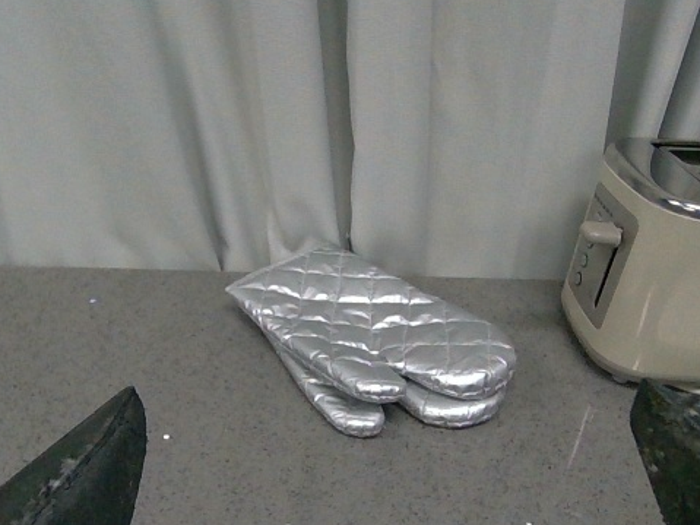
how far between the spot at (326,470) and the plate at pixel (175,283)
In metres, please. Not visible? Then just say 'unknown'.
unknown
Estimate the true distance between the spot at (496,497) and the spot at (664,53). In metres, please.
Roughly 0.436 m.
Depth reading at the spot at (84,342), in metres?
Approximately 0.555 m.
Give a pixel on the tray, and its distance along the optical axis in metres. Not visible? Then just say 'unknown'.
unknown
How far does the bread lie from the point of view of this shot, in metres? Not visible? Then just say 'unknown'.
unknown
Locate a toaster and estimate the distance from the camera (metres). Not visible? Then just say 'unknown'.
(686,263), 0.461 m
